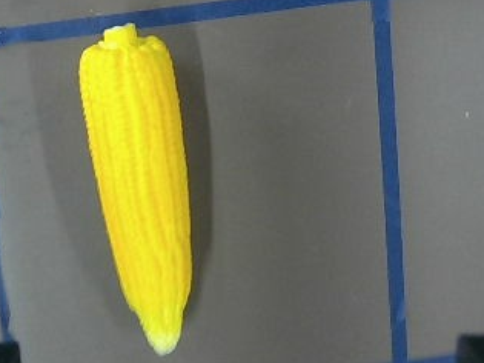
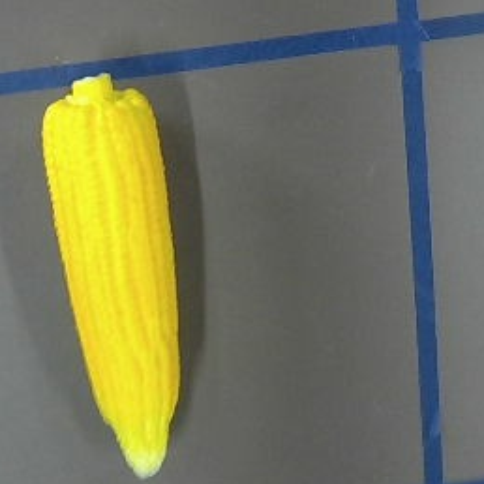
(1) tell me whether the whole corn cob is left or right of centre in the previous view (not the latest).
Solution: Left.
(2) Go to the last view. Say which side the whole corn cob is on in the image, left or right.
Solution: Left.
